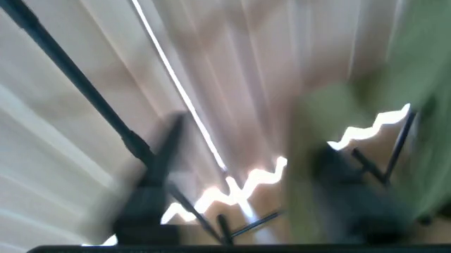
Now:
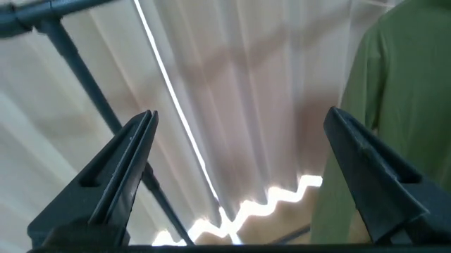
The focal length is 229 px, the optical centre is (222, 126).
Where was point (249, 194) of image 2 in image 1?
[257, 163]
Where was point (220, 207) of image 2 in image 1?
[228, 177]
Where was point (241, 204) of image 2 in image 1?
[249, 173]
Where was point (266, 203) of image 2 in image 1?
[273, 171]
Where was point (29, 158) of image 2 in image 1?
[32, 139]
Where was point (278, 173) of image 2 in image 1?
[287, 140]
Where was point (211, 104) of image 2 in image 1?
[209, 72]
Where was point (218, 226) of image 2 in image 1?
[227, 194]
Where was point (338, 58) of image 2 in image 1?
[349, 11]
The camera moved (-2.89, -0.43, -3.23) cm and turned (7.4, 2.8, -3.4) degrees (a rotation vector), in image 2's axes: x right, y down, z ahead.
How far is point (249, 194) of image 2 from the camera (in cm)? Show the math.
In image 1: (257, 163)
Lens distortion: small
Corrected for the turn = (257, 163) rotated by (-7.4, -2.8, 3.4) degrees = (243, 196)
Shift in x = 243 - 249 = -6 px, too small to triangulate
Depth by eye ≈ 113.0 cm
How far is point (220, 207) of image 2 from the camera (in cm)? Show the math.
In image 1: (228, 177)
Lens distortion: small
Corrected for the turn = (228, 177) rotated by (-7.4, -2.8, 3.4) degrees = (213, 209)
Shift in x = 213 - 220 = -7 px, too small to triangulate
Depth by eye ≈ 108.9 cm
